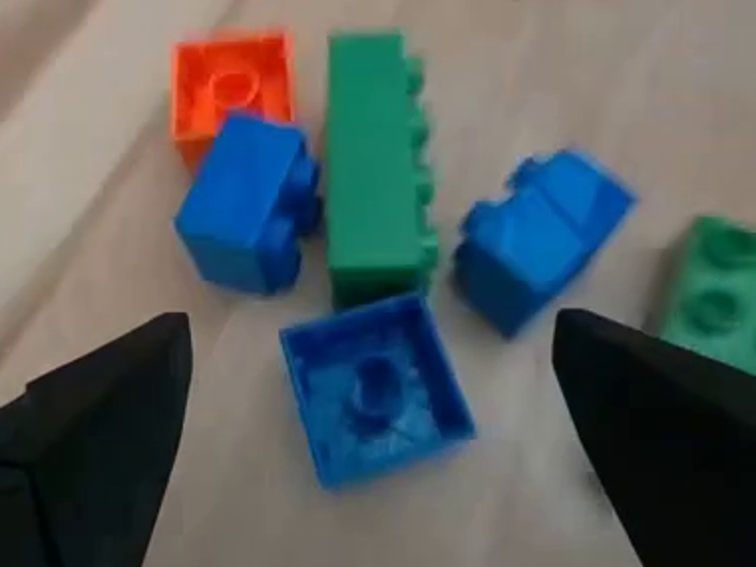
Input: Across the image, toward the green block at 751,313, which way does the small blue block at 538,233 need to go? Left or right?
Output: right
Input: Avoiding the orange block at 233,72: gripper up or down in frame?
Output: down
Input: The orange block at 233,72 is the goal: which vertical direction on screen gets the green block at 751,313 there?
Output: up
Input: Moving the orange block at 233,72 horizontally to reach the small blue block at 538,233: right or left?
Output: right
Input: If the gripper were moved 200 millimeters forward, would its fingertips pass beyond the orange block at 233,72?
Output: yep
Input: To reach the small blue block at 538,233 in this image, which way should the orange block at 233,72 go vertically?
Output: down
